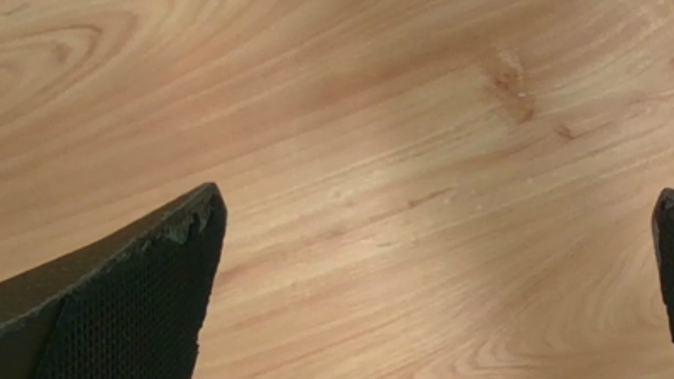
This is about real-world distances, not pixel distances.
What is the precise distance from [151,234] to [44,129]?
24.9 cm

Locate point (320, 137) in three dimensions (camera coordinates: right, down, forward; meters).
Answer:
(-0.006, -0.024, 0.334)

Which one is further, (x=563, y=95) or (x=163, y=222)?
(x=563, y=95)

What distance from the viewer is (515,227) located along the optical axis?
33.2 cm

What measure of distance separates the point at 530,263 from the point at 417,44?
4.46 inches

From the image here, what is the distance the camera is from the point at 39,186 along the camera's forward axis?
1.160ft

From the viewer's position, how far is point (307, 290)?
0.35 metres

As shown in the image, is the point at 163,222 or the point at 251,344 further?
the point at 251,344

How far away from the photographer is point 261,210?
13.54 inches

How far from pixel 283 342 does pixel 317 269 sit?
0.127ft

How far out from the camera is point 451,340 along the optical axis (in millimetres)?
346

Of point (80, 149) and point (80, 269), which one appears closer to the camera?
point (80, 269)

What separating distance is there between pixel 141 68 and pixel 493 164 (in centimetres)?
16.3

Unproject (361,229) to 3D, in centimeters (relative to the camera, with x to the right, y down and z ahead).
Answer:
(1.2, 1.8, 34.0)

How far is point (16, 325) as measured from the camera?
8.8 cm

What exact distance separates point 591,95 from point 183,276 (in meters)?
0.24

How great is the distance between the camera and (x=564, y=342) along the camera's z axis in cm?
34.0

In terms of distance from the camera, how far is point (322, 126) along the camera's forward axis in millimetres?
333

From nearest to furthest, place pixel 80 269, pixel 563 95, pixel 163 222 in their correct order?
pixel 80 269, pixel 163 222, pixel 563 95

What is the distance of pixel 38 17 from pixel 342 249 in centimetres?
17.0

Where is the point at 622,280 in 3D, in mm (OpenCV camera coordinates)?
(133, 43, 331)

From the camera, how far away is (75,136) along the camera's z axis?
1.138 feet

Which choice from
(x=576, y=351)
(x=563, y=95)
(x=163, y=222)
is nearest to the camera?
(x=163, y=222)
